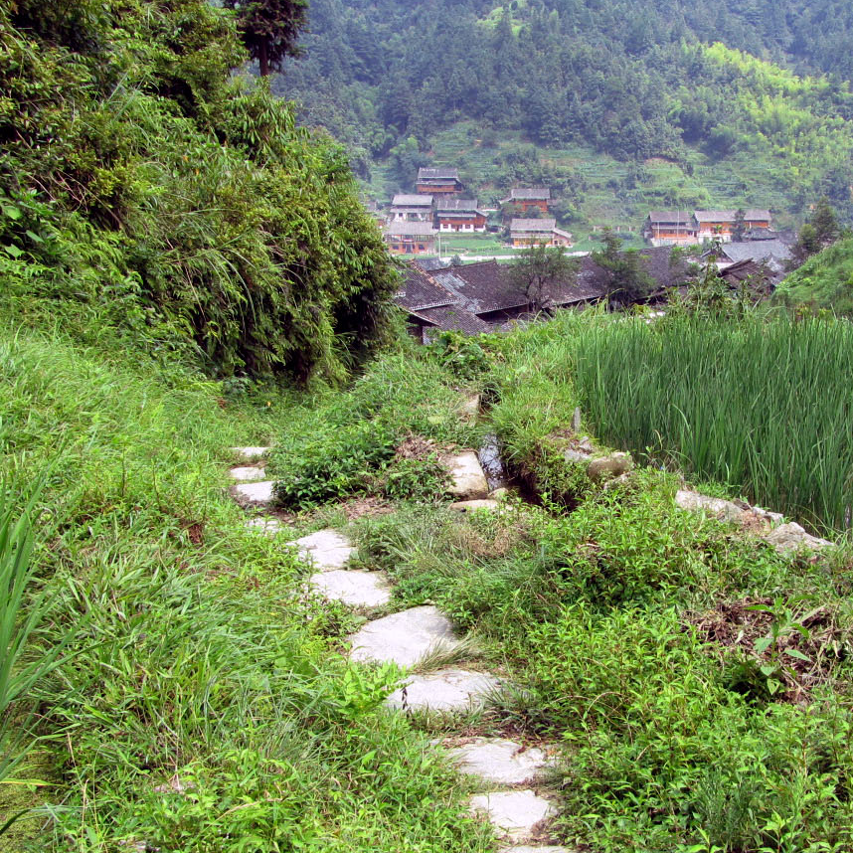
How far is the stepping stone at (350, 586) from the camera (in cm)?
389.8
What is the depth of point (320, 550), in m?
4.422
